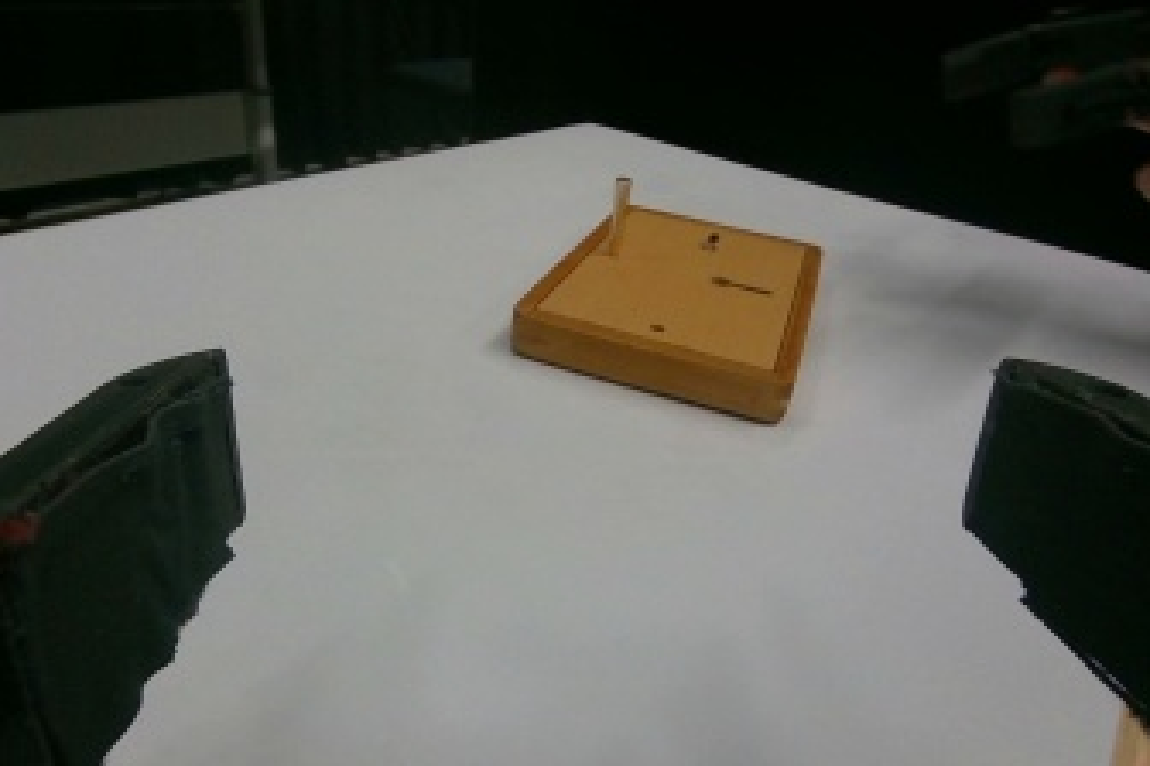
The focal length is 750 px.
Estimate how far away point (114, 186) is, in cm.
177.8
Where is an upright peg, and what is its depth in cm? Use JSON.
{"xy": [621, 213], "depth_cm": 39.7}
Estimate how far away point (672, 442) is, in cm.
28.2
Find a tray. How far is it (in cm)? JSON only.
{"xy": [675, 312], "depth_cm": 33.2}
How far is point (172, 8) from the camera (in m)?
1.80
